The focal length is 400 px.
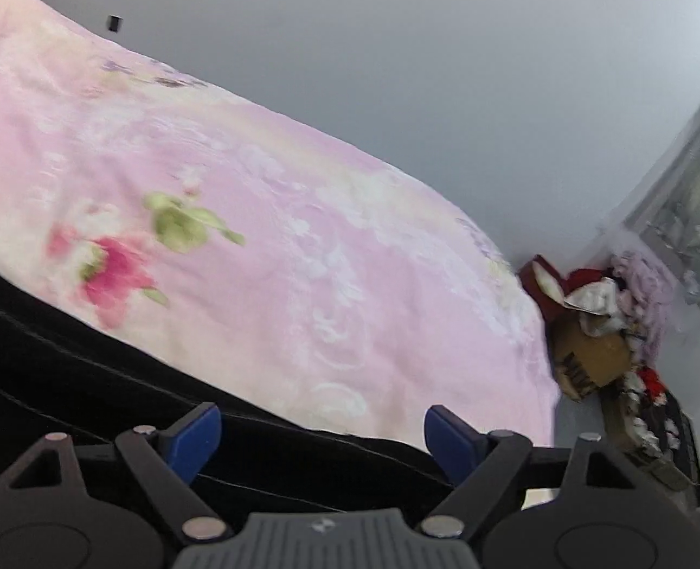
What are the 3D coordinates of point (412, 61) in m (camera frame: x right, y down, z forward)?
(0.230, -0.796, 1.271)

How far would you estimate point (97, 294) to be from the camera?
0.905 ft

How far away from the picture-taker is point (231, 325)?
0.312 m

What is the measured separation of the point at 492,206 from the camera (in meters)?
1.612

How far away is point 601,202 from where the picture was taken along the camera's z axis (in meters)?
1.466

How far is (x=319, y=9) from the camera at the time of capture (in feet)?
3.920

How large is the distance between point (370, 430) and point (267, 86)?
57.63 inches

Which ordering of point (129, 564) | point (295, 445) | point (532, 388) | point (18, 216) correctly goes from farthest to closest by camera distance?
point (532, 388) > point (18, 216) > point (295, 445) > point (129, 564)

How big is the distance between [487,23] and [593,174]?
0.735m

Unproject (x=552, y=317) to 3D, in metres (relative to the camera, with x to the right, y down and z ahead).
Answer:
(0.892, 0.130, 1.620)

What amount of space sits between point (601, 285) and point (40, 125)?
1879mm

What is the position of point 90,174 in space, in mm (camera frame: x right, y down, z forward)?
(-261, -117, 341)

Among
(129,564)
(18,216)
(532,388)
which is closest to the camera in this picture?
(129,564)

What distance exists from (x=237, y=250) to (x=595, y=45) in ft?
4.837

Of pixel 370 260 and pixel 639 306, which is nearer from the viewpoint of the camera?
pixel 370 260

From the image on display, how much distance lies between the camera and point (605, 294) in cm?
146.7

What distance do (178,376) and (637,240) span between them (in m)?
1.951

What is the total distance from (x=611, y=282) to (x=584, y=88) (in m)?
0.811

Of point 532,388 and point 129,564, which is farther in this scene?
point 532,388

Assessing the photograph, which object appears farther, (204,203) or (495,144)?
(495,144)

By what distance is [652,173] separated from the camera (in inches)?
52.35

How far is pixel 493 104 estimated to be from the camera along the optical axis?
132.0 centimetres

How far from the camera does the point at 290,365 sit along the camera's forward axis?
311mm
